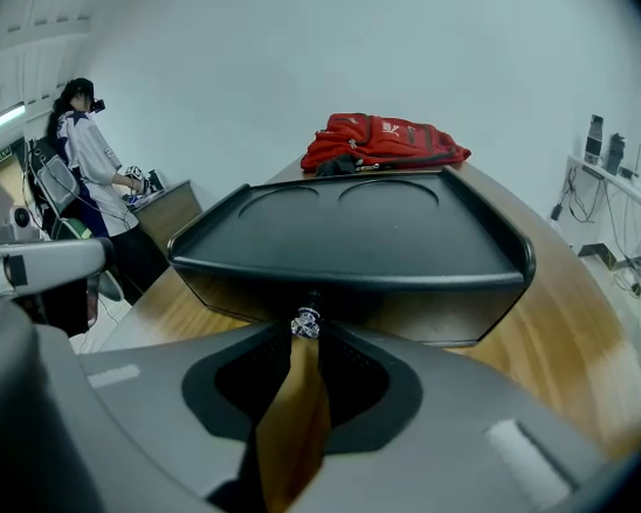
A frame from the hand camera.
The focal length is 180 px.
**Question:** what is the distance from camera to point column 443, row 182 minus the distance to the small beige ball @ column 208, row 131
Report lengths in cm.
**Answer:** The camera can't see the small beige ball from here.

**Question:** From this vantage point, how far off is point column 394, row 207? Report lengths in cm.
**Answer:** 12.7 cm

**Question:** Give the pixel coordinates of a small metal drawer knob.
**Answer:** column 304, row 323

